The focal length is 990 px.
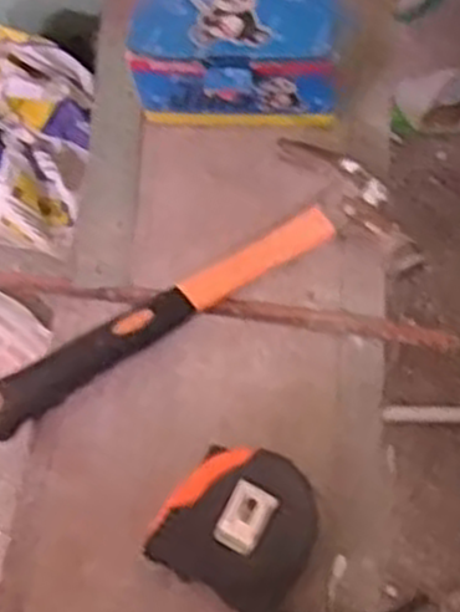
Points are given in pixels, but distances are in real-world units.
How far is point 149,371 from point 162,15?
23.0 cm

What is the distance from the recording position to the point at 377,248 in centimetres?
63.9

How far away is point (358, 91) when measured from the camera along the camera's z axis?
0.696 m

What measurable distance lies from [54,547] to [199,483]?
0.098m

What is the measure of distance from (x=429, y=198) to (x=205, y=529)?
110.9cm

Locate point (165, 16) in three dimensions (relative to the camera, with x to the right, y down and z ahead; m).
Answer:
(-0.043, -0.189, 0.636)

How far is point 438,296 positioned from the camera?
147.9 centimetres

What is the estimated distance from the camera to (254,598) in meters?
0.544

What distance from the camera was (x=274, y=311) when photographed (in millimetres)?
627

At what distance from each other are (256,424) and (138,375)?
0.081m

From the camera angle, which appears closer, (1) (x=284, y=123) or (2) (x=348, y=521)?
(2) (x=348, y=521)

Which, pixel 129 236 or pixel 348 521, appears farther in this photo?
pixel 129 236

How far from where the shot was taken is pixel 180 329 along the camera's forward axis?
628mm

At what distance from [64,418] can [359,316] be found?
0.191 metres

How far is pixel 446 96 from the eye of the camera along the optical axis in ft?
5.131

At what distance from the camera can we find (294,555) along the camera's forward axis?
21.36 inches

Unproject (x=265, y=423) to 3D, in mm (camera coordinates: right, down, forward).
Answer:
(21, 68, 598)

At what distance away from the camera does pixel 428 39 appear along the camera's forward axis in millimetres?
1447

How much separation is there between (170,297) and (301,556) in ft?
0.576

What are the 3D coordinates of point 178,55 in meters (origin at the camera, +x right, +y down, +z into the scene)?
(-0.034, -0.162, 0.630)
